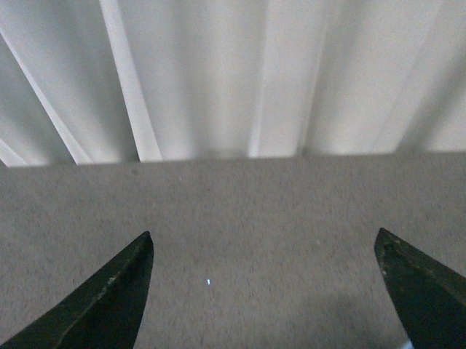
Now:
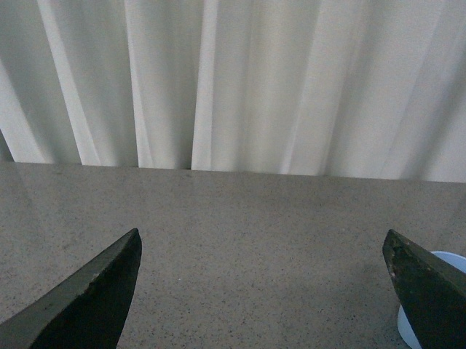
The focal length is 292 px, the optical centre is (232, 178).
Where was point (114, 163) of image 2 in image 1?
[45, 162]
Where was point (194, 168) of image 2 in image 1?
[142, 160]
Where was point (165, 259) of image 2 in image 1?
hidden
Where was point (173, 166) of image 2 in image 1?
[118, 159]
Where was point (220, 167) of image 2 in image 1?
[174, 156]
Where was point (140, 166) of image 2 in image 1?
[77, 162]
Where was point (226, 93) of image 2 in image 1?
[157, 73]
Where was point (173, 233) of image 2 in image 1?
hidden
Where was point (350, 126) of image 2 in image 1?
[333, 96]
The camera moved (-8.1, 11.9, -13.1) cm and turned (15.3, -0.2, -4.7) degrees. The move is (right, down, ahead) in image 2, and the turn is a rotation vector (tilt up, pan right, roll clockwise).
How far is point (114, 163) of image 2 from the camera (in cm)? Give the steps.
In image 1: (45, 162)
Lens distortion: small
Corrected for the turn = (45, 162) rotated by (-15.3, 0.2, 4.7) degrees = (43, 225)
Shift in x = 43 - 114 = -71 px
Pixels from centre = 43 - 232 = -189 px
Depth = (focal length · move right - pixels from centre · move ahead) / shift = (292 · (-8.1) - (-189) · (-13.1)) / (-71) = (-2365.2 - 2475.9) / (-71) = -4841.1 / (-71) = 68.2 cm
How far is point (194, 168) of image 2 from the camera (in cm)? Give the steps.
In image 1: (142, 160)
Lens distortion: small
Corrected for the turn = (142, 160) rotated by (-15.3, 0.2, 4.7) degrees = (140, 231)
Shift in y = 231 - 168 = 63 px
Pixels from centre = 231 - 178 = 53 px
Depth = (focal length · move down - pixels from centre · move ahead) / shift = (292 · 11.9 - 53 · (-13.1)) / 63 = (3474.8 - (-694.3)) / 63 = 4169.1 / 63 = 66.2 cm
